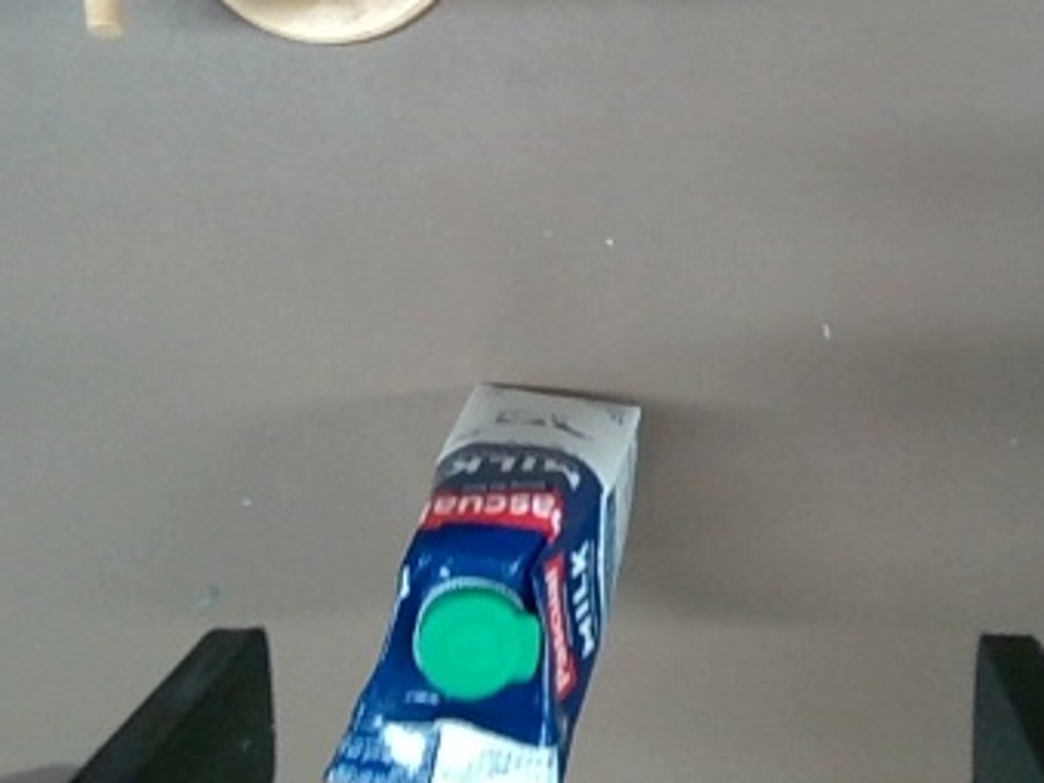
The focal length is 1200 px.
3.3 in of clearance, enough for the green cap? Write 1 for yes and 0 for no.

1

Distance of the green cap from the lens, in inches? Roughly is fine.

14

